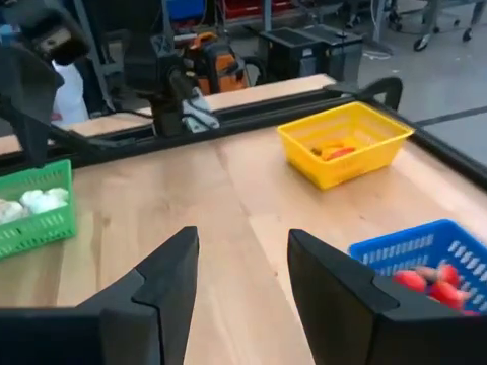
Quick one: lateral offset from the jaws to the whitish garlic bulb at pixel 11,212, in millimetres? Probably 265 mm to the left.
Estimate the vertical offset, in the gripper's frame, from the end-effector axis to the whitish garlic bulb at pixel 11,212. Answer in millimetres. It's 121 mm down.
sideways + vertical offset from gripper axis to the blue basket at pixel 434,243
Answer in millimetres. Move the gripper 205 mm to the right and 112 mm down.
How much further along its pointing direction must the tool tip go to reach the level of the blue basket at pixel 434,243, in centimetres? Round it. Approx. 18 cm.
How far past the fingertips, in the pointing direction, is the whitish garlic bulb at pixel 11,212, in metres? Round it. About 0.27 m.
